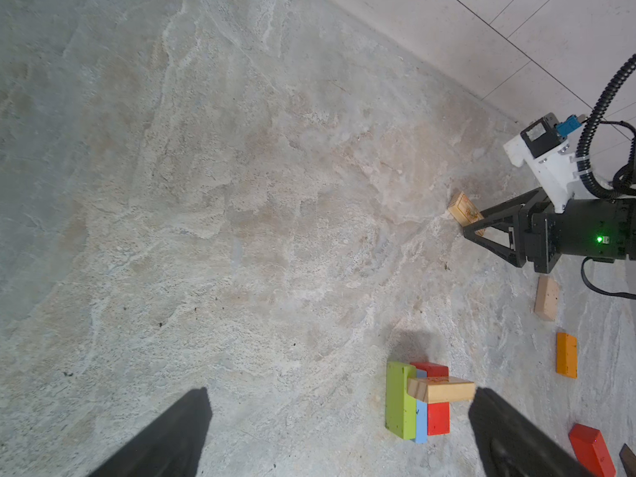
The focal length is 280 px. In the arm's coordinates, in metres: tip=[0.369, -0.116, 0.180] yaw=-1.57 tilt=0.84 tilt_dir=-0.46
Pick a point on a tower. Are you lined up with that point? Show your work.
Tower: at (417, 403)
Spot straight below the gripper: (248, 355)
Error right in the picture ≈ 0.159 m
Error up in the picture ≈ -0.047 m
Picture right, in the arm's axes = (cos(yaw), sin(yaw)) = (cos(-1.57), sin(-1.57)) = (0.001, -1.000)
Picture up, in the arm's axes = (-sin(yaw), cos(yaw)) = (1.000, 0.001)
Move = error right × picture right + error up × picture up = 0.159 × (0.001, -1.000) + (-0.047) × (1.000, 0.001) = (-0.047, -0.159) m
New position = tip + move = (0.369, -0.116) + (-0.047, -0.159) = (0.322, -0.275) m
Distance to move = √((-0.047)² + (-0.159)²) = 0.166 m
Lined up (within 0.02 m)? 0.166 ≥ 0.02, so no
